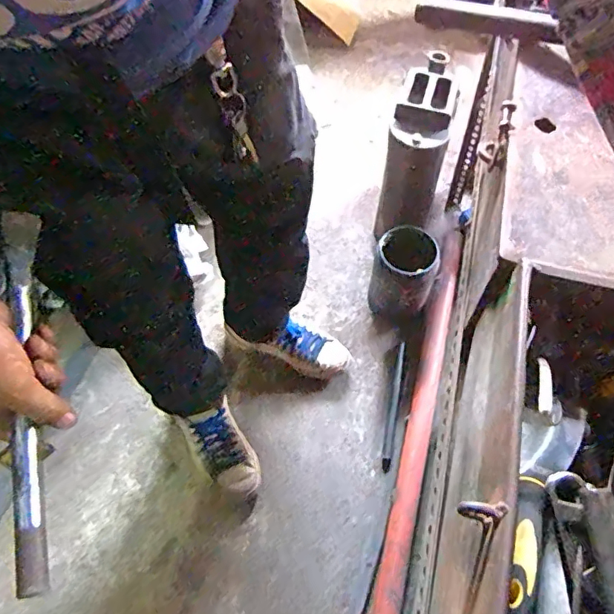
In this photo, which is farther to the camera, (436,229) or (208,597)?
(436,229)

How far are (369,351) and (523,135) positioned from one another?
2.248ft

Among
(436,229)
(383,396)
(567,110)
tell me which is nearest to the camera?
(567,110)

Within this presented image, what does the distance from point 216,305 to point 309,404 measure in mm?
315

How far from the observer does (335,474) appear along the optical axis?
104.7 cm

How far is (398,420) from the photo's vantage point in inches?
42.08

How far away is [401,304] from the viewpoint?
1.211 metres

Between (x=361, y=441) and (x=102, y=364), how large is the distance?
0.581 meters

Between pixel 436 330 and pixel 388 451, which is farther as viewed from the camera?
pixel 436 330

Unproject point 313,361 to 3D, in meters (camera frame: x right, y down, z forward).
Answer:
(0.017, 0.120, 1.089)

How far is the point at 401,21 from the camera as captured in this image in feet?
6.020

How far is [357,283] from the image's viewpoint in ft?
4.138

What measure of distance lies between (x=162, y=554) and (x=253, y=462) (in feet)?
0.887

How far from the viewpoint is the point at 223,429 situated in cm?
101.0

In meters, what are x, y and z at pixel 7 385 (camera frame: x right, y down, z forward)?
(-0.217, 0.059, 0.387)

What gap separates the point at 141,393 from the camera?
1129 millimetres

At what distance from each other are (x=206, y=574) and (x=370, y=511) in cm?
35.1

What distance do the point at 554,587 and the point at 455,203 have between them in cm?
114.2

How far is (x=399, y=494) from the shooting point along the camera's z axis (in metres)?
0.982

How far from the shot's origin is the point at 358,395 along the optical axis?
1093 mm

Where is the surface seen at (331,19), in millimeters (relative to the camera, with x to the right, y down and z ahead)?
(87, -939, 1722)

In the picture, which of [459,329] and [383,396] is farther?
[383,396]

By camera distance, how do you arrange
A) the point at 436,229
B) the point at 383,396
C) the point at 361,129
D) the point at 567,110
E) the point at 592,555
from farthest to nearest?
the point at 361,129
the point at 436,229
the point at 383,396
the point at 567,110
the point at 592,555
